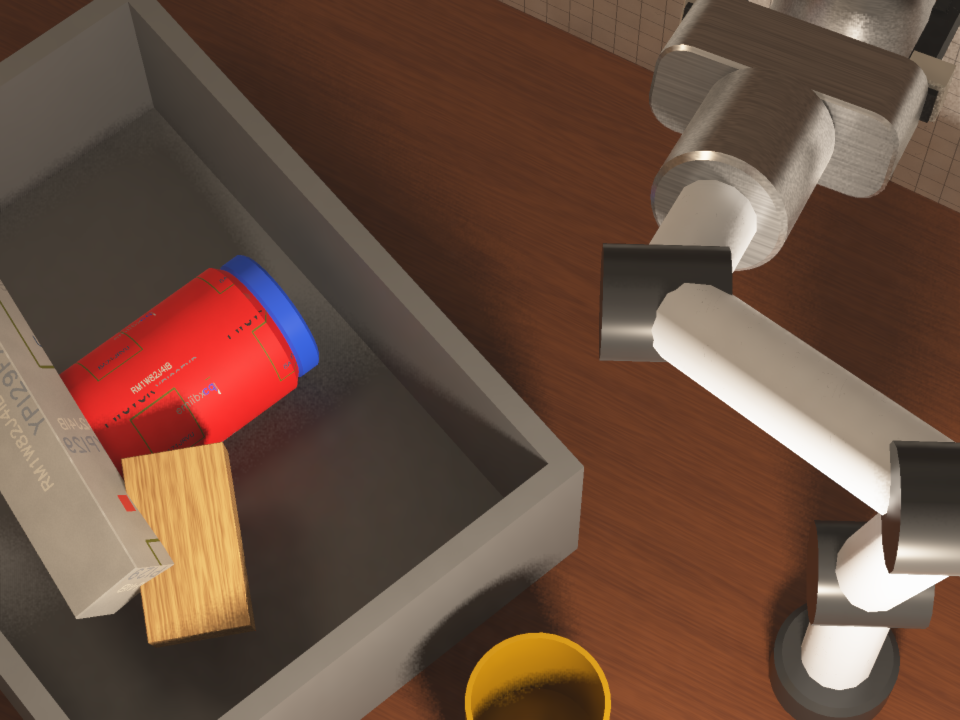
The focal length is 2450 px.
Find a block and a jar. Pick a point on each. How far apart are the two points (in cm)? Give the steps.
Block: at (194, 543), depth ≈ 129.5 cm
Jar: at (194, 364), depth ≈ 134.7 cm
Gap across the image ≈ 9.5 cm
Depth gap = 134.7 − 129.5 = 5.2 cm
Total distance = √(gap across the image² + depth gap²) = √(9.5² + 5.2²) = 10.8 cm
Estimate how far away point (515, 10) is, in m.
1.543
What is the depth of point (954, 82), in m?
1.547
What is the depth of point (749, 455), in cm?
141.3
